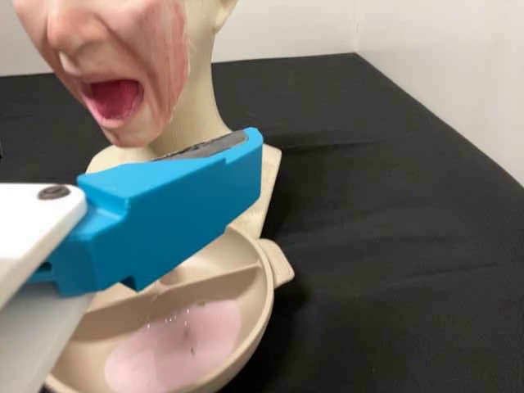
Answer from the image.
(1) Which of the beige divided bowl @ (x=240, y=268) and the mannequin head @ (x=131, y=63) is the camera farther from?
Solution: beige divided bowl
